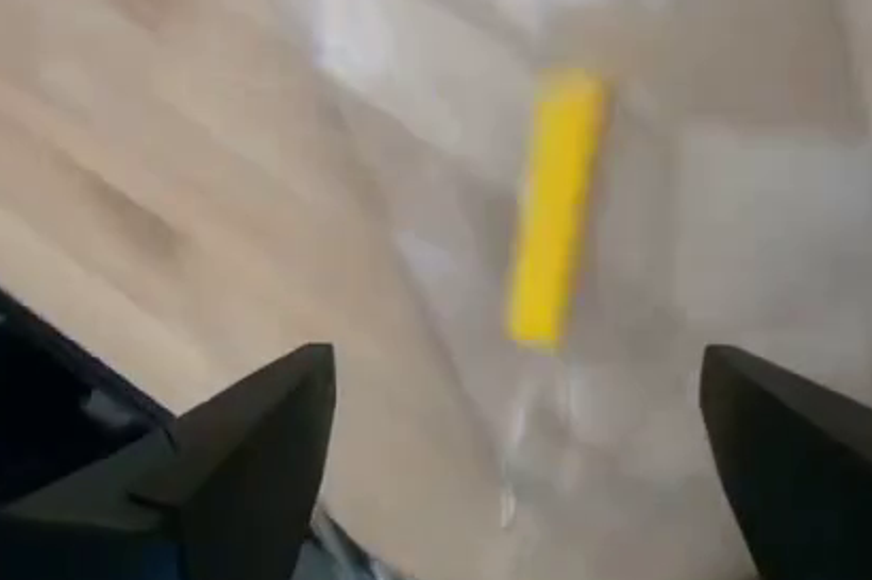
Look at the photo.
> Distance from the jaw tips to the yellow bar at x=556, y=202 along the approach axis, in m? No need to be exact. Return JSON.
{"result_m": 0.10}
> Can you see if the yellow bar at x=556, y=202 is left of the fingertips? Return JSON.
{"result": false}
